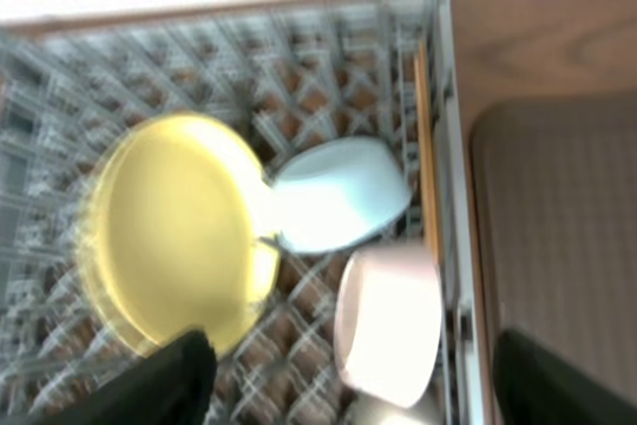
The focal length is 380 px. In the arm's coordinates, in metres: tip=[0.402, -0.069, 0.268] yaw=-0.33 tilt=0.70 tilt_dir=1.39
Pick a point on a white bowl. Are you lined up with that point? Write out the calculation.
White bowl: pixel (392, 319)
Where the gripper would land if lowered straight down: (376, 322)
Error right in the picture ≈ 0.010 m
Error up in the picture ≈ 0.002 m
Picture right, in the arm's axes = (cos(yaw), sin(yaw)) = (cos(-0.33), sin(-0.33)) = (0.946, -0.324)
Picture up, in the arm's axes = (-sin(yaw), cos(yaw)) = (0.324, 0.946)
Move = error right × picture right + error up × picture up = 0.010 × (0.946, -0.324) + 0.002 × (0.324, 0.946) = (0.010, -0.001) m
Goal = tip + move = (0.402, -0.069) + (0.010, -0.001) = (0.412, -0.070) m
Distance to move = √(0.010² + (-0.001)²) = 0.010 m
Lined up (within 0.02 m)? 0.010 < 0.02, so yes
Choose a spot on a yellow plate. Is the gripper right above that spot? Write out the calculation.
Yellow plate: pixel (181, 230)
Where the gripper would land if lowered straight down: (376, 322)
Error right in the picture ≈ -0.154 m
Error up in the picture ≈ 0.067 m
Picture right, in the arm's axes = (cos(yaw), sin(yaw)) = (cos(-0.33), sin(-0.33)) = (0.946, -0.324)
Picture up, in the arm's axes = (-sin(yaw), cos(yaw)) = (0.324, 0.946)
Move = error right × picture right + error up × picture up = -0.154 × (0.946, -0.324) + 0.067 × (0.324, 0.946) = (-0.124, 0.113) m
Goal = tip + move = (0.402, -0.069) + (-0.124, 0.113) = (0.278, 0.044) m
Distance to move = √((-0.124)² + 0.113²) = 0.168 m
Lined up (within 0.02 m)? 0.168 ≥ 0.02, so no
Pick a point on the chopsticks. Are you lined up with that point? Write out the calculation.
Chopsticks: pixel (424, 142)
Where the gripper would land if lowered straight down: (376, 322)
Error right in the picture ≈ 0.041 m
Error up in the picture ≈ 0.150 m
Picture right, in the arm's axes = (cos(yaw), sin(yaw)) = (cos(-0.33), sin(-0.33)) = (0.946, -0.324)
Picture up, in the arm's axes = (-sin(yaw), cos(yaw)) = (0.324, 0.946)
Move = error right × picture right + error up × picture up = 0.041 × (0.946, -0.324) + 0.150 × (0.324, 0.946) = (0.087, 0.129) m
Goal = tip + move = (0.402, -0.069) + (0.087, 0.129) = (0.489, 0.060) m
Distance to move = √(0.087² + 0.129²) = 0.156 m
Lined up (within 0.02 m)? 0.156 ≥ 0.02, so no
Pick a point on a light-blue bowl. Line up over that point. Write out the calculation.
Light-blue bowl: pixel (339, 195)
Where the gripper would land if lowered straight down: (376, 322)
Error right in the picture ≈ -0.026 m
Error up in the picture ≈ 0.087 m
Picture right, in the arm's axes = (cos(yaw), sin(yaw)) = (cos(-0.33), sin(-0.33)) = (0.946, -0.324)
Picture up, in the arm's axes = (-sin(yaw), cos(yaw)) = (0.324, 0.946)
Move = error right × picture right + error up × picture up = -0.026 × (0.946, -0.324) + 0.087 × (0.324, 0.946) = (0.004, 0.091) m
Goal = tip + move = (0.402, -0.069) + (0.004, 0.091) = (0.406, 0.022) m
Distance to move = √(0.004² + 0.091²) = 0.091 m
Lined up before moving (within 0.02 m)? 0.091 ≥ 0.02, so no
